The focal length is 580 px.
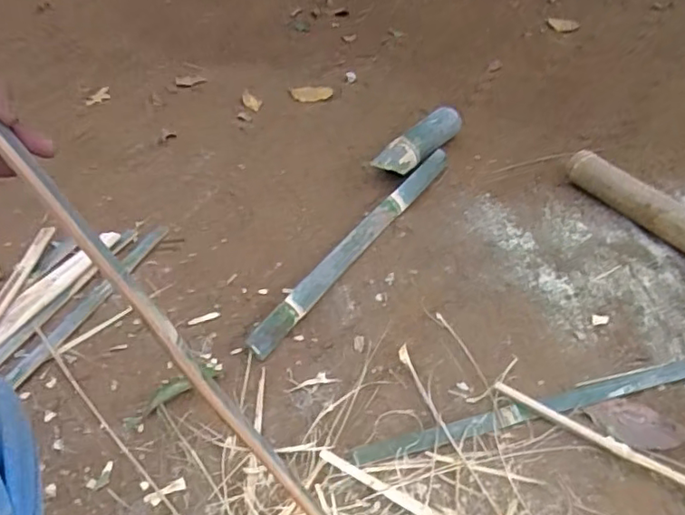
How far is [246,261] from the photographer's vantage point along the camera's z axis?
3.629 feet

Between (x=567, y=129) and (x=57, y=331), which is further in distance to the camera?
(x=567, y=129)

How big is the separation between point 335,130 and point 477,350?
79.2 centimetres

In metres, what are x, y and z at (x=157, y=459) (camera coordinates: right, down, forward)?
(-0.247, 0.269, 0.774)

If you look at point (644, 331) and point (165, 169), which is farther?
point (165, 169)

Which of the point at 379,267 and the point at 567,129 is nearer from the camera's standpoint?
the point at 379,267

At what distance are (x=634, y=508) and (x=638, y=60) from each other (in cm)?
139.8

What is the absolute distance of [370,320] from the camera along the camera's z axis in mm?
960

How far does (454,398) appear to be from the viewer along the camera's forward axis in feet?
2.685

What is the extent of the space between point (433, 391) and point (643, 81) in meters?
1.241

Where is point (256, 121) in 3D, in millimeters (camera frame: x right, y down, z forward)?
(-229, -364, 1548)

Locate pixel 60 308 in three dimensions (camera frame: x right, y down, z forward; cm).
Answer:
(-48.7, 8.8, 100.0)

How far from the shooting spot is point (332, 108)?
1573 mm

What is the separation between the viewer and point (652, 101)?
59.84 inches

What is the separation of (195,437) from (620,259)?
78.1cm

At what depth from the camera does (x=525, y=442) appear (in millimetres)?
757

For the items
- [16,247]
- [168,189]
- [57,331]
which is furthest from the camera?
[168,189]

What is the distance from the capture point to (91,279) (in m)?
1.065

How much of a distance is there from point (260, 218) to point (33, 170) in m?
0.896

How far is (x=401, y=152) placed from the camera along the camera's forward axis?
1.243 metres

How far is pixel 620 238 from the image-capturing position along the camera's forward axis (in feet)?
3.534

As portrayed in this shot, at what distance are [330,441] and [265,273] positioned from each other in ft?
1.246

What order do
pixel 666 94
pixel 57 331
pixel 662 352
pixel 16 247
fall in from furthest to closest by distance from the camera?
1. pixel 666 94
2. pixel 16 247
3. pixel 57 331
4. pixel 662 352
